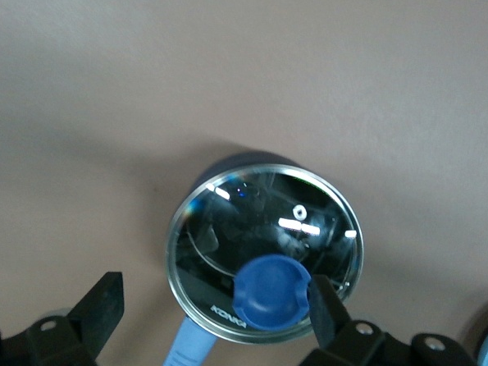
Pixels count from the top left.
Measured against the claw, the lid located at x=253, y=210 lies right.
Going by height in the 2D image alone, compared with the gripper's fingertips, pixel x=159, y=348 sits lower.
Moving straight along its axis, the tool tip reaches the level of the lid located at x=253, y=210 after 0.13 m.
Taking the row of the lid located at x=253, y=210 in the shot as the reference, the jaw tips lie below it.
